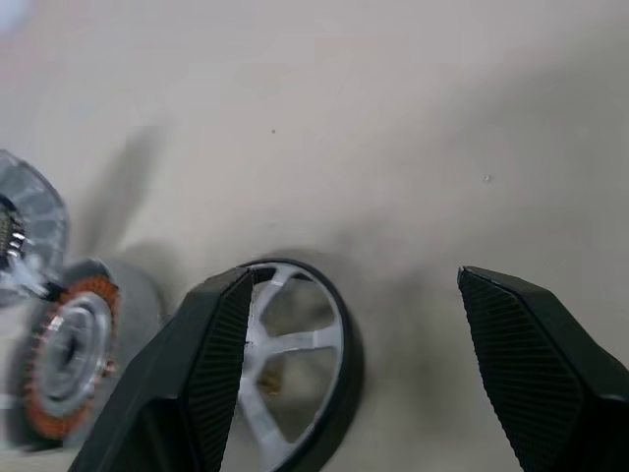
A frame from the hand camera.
<question>What distance separates the spot at column 117, row 230 from the camera? Give it in millimeters.</question>
<answer>241 millimeters</answer>
<question>Which of the spot at column 307, row 388 and the spot at column 97, row 232 is the camera farther from?</question>
<answer>The spot at column 97, row 232</answer>
<question>Verify: the spot at column 43, row 411 has smaller depth from the camera than the spot at column 319, row 272.</question>
<answer>No</answer>
<question>The spot at column 319, row 272 and the spot at column 117, row 230: distance? Give it in millimeters.</question>
<answer>158 millimeters</answer>
<question>The spot at column 252, row 391 is how far from the camera? Give it in millimeters.</question>
<answer>137 millimeters</answer>
<question>Q: distance between the spot at column 264, row 409 and the spot at column 43, row 411? Give it in millimeters.</question>
<answer>119 millimeters</answer>
<question>Report the depth value at the spot at column 264, row 409. Give it in millimeters.</question>
<answer>134 millimeters</answer>
